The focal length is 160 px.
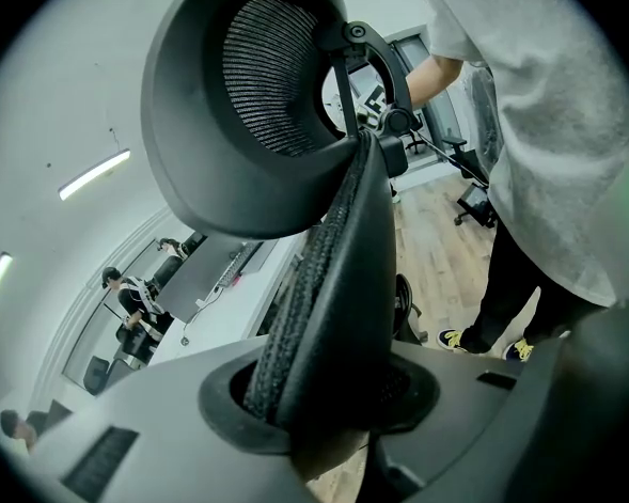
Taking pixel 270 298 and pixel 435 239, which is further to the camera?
pixel 435 239

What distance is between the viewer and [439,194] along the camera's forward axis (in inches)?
57.38

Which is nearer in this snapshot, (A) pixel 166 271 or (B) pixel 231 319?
(B) pixel 231 319

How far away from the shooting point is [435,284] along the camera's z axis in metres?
0.916

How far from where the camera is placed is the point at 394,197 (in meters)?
1.807

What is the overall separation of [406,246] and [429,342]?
816 millimetres

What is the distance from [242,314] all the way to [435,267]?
4.002 ft

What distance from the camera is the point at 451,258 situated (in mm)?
950

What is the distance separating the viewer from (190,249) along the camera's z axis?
5.856 ft

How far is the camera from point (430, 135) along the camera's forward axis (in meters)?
1.703

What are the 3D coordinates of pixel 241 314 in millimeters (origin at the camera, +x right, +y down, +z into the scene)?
(-277, 240, 563)

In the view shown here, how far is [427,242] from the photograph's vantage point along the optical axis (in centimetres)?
116.9

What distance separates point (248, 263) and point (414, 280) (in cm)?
110.0

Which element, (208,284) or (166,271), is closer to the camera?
(208,284)

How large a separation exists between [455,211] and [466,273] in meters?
0.704

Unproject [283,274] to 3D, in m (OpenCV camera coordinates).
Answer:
(-0.139, 0.105, 0.710)

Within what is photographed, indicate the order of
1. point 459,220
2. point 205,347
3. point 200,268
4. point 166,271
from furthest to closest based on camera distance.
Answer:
point 166,271 > point 459,220 > point 200,268 > point 205,347

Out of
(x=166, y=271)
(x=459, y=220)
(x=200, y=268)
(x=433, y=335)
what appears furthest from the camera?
(x=166, y=271)

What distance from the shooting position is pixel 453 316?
0.716m

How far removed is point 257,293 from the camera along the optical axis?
611mm

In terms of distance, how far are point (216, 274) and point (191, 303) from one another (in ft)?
0.792

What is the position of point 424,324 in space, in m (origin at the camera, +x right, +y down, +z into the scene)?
(0.652, 0.431, 0.798)

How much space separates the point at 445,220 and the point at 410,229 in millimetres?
333
